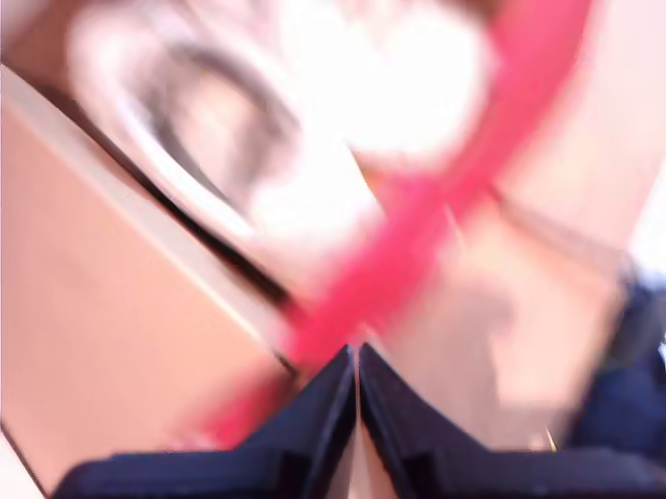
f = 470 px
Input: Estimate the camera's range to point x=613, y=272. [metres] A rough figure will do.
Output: 0.24 m
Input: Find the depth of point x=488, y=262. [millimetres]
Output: 263 mm
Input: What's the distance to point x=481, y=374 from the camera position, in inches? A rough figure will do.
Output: 10 in
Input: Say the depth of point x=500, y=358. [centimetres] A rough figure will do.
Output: 25 cm
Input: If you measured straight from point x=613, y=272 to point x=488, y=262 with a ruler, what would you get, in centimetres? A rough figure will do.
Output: 6 cm
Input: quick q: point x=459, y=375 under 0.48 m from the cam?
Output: Yes
